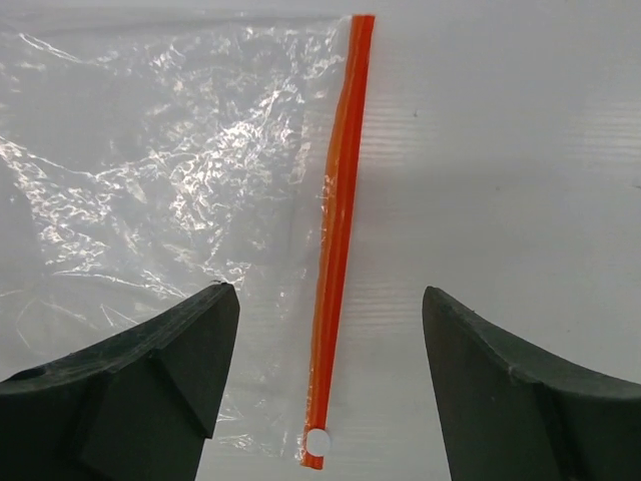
<question>What is the distance between the spot at pixel (42,83) and the spot at pixel (216,442), measured point to point? I need it in metres.</question>
<answer>0.262m.</answer>
<question>Check whether the spot at pixel (216,442) lies at a greater depth than the spot at pixel (616,186).</question>
<answer>Yep.</answer>
<question>The spot at pixel (395,170) from the spot at pixel (616,186), distance? I need it in metres.</question>
<answer>0.142m.</answer>
